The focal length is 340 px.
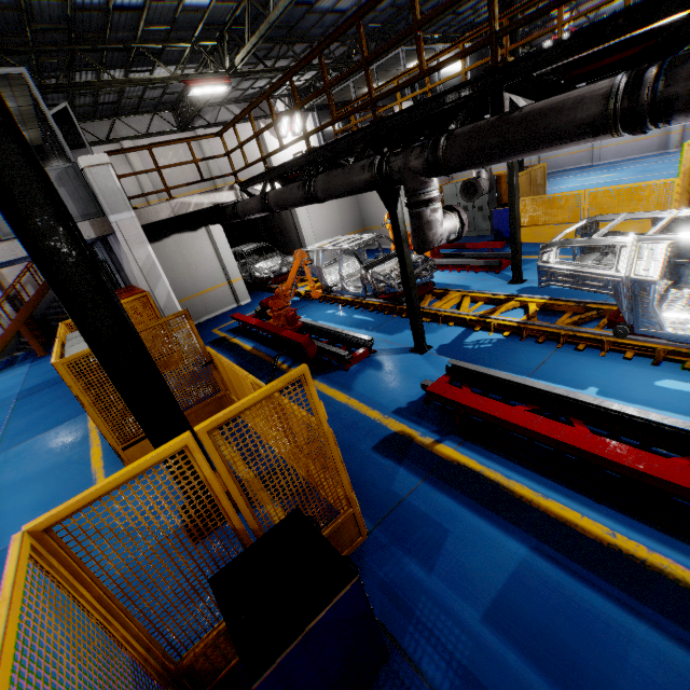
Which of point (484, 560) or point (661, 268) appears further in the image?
point (661, 268)

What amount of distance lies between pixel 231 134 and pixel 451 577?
78.9ft

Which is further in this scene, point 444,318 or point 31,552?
point 444,318

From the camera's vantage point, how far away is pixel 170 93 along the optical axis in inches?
647

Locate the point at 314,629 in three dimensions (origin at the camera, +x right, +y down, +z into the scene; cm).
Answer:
(-19, 175, 212)

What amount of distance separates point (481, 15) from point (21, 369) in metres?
27.6

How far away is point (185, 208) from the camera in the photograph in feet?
30.8

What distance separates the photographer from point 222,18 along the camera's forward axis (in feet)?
37.7

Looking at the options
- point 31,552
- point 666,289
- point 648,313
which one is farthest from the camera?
point 666,289

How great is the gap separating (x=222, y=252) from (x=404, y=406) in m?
10.8

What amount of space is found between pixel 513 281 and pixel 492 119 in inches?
236

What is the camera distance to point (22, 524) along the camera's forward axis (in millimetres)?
5516

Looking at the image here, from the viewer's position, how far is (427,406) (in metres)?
5.54

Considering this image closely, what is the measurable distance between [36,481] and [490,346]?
9005mm

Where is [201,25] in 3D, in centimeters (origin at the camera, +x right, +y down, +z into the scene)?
(-474, -1052, 1135)

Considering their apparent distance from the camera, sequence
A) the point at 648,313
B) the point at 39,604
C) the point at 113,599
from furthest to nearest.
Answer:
the point at 648,313 → the point at 39,604 → the point at 113,599

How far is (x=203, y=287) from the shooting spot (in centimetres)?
1349

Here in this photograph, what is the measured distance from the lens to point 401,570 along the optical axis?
3416mm

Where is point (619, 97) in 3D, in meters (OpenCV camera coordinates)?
(2.28, -2.06, 2.87)

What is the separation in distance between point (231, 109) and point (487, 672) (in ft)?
83.1

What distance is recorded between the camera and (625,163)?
21.3 metres

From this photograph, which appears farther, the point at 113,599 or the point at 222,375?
the point at 222,375

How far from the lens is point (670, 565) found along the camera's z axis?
9.53 ft
